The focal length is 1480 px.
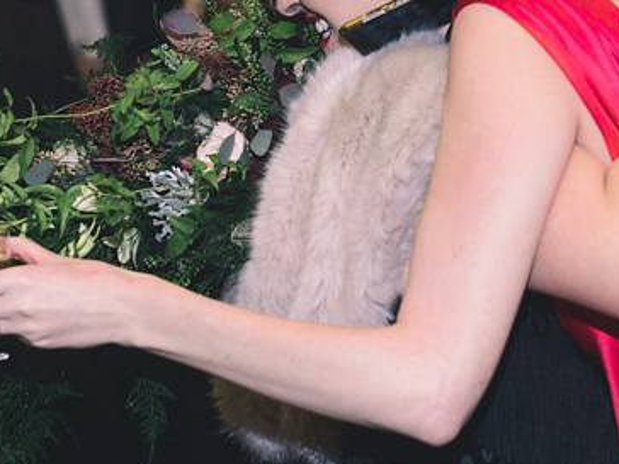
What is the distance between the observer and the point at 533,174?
1.19 m

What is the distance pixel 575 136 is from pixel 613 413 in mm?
323

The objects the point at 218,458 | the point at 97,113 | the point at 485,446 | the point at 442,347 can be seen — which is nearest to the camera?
the point at 442,347

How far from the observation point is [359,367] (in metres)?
1.22

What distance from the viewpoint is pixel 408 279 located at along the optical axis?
1236mm

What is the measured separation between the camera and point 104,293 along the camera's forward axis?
4.15ft

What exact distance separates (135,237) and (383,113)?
1.36 feet

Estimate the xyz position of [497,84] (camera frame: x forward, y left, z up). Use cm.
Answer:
(123, -16, 12)

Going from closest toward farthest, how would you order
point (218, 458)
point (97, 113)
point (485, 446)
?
1. point (485, 446)
2. point (97, 113)
3. point (218, 458)

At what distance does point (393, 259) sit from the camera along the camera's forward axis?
1338 mm

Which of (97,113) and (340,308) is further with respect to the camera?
(97,113)

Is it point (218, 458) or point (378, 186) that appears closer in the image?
point (378, 186)

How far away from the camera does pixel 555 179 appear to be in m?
1.20

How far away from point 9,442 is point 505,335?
0.68m

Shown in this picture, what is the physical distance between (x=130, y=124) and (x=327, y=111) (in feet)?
1.12

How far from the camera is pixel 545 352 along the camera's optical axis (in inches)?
56.3

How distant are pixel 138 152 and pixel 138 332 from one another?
0.47m

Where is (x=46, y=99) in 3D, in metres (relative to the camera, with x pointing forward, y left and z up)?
(2.77, 0.49, 0.25)

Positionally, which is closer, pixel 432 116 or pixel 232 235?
pixel 432 116

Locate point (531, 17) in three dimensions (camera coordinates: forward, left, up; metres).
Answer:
(1.27, -0.19, 0.19)

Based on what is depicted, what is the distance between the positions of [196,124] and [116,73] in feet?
0.40

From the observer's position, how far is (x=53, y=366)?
1706 mm

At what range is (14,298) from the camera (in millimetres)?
1274
